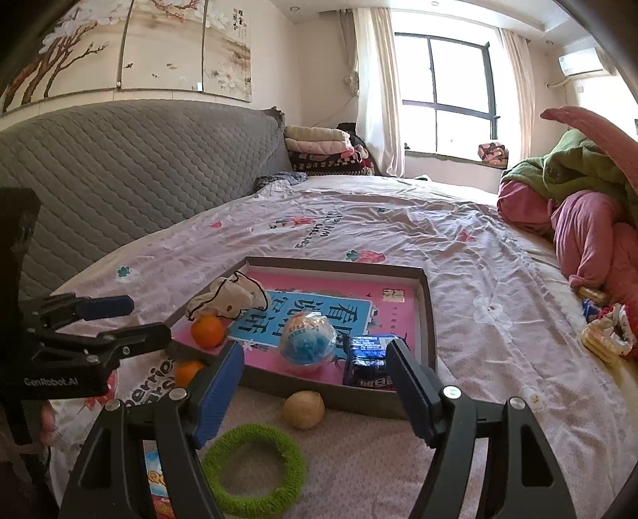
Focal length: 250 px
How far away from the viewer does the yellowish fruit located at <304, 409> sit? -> 6.6 inches.
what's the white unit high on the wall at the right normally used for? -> cooling or heating the room
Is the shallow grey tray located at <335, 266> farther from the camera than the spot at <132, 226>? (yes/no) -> No.
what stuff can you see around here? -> there's a bed with a tray holding an orange, a dark blue packet and a clear-wrapped ball, plus a fuzzy green ring, a round brown ball, some blankets, a window and curtains.
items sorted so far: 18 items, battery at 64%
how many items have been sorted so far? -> 18 items have been sorted so far.
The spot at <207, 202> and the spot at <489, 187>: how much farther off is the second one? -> 47.5 inches.
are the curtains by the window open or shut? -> open
